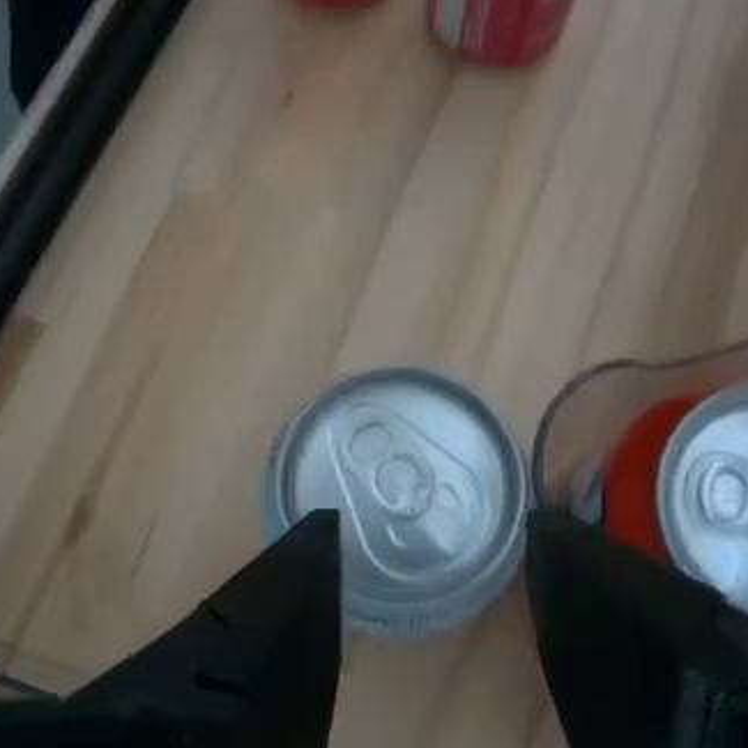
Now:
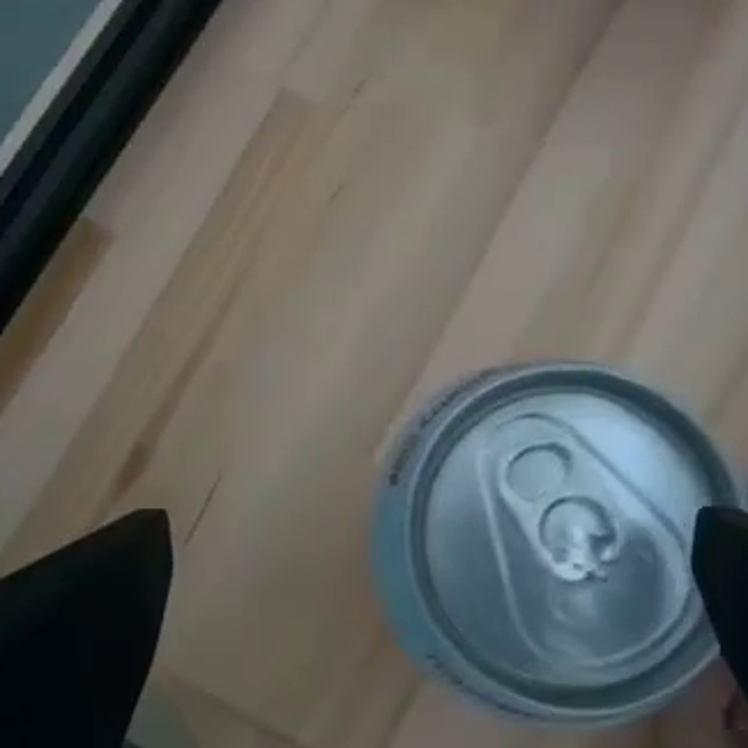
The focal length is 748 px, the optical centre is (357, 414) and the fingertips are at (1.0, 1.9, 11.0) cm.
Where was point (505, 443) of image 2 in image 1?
[345, 425]
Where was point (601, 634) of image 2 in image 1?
[430, 552]
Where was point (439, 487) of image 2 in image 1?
[302, 464]
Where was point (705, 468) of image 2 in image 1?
[488, 425]
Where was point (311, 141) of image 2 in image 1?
[204, 232]
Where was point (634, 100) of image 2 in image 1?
[467, 164]
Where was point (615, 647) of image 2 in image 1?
[442, 561]
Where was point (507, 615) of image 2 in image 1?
[360, 547]
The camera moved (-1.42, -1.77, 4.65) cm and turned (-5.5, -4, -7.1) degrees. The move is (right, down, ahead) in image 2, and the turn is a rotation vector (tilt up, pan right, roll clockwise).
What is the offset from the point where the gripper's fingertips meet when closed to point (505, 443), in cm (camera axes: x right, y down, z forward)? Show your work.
Same point in image 1: (345, 425)
Lens distortion: small
Corrected for the turn = (345, 425) rotated by (5.5, 4, 7.1) degrees = (400, 355)
Disparity in x = 400 - 505 = -105 px
Pixels from centre = 400 - 357 = 43 px
Depth = (focal length * move right - pixels from centre * move ahead) / disparity = (748 * (-1.42) - 43 * 4.65) / (-105) = (-1062.16 - 199.95) / (-105) = -1262.11 / (-105) = 12.0 cm
Right of the camera = (x - centre x) * depth / focal length = (505 - 357) * 12.0 / 748 = 2.4 cm
Down from the camera = (y - centre y) * depth / focal length = (443 - 414) * 12.0 / 748 = 0.5 cm
Offset = (right, down, depth) - fingertips = (2.4, 0.5, 12.0) - (1.0, 1.9, 11.0) = (1.4, -1.4, 1.0) cm
If I closed now, would that point be between the fingertips? maybe
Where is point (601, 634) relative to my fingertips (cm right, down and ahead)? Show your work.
Same point in image 1: (430, 552)
Lens distortion: small
Corrected for the turn = (430, 552) rotated by (5.5, 4, 7.1) degrees = (469, 491)
Disparity in y = 491 - 634 = -143 px
Pixels from centre = 491 - 414 = 77 px
Depth = (focal length * move down - pixels from centre * move ahead) / disparity = (748 * (-1.77) - 77 * 4.65) / (-143) = (-1323.96 - 358.05) / (-143) = -1682.01 / (-143) = 11.8 cm
Right of the camera = (x - centre x) * depth / focal length = (601 - 357) * 11.8 / 748 = 3.8 cm
Down from the camera = (y - centre y) * depth / focal length = (634 - 414) * 11.8 / 748 = 3.5 cm
Offset = (right, down, depth) - fingertips = (3.8, 3.5, 11.8) - (1.0, 1.9, 11.0) = (2.8, 1.6, 0.8) cm
If I closed now, would that point be between the fingertips? maybe
